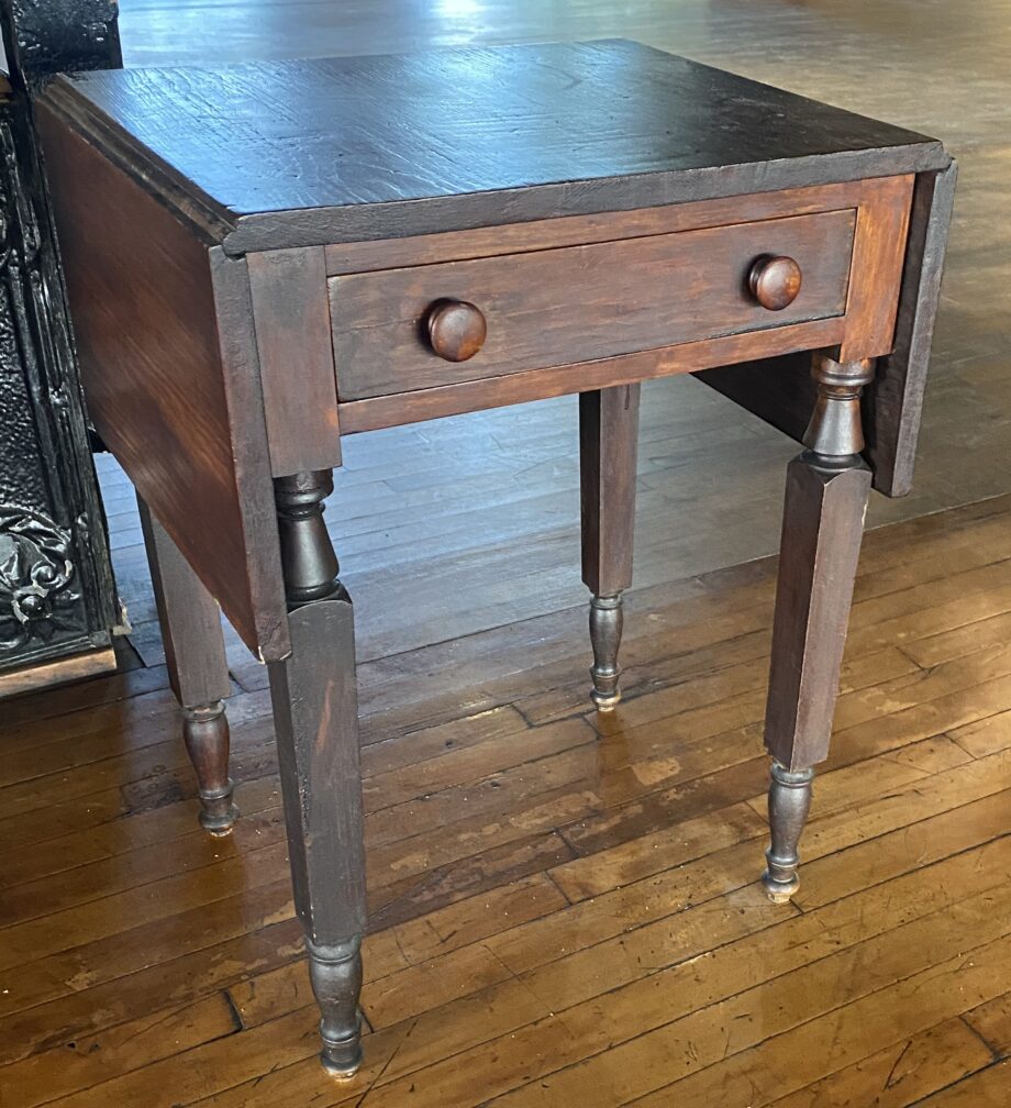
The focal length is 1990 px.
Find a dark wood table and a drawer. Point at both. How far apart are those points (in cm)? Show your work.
Dark wood table: pixel (478, 305), depth ~ 141.4 cm
Drawer: pixel (581, 301), depth ~ 145.2 cm
Difference in the image plane ~ 7.5 cm
Depth difference = 145.2 - 141.4 = 3.8 cm
Straight-line distance = sqrt(difference in the image plane**2 + depth difference**2) = sqrt(7.5**2 + 3.8**2) = 8.4 cm
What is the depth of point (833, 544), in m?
1.68
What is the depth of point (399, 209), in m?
1.35
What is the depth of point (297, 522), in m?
1.45
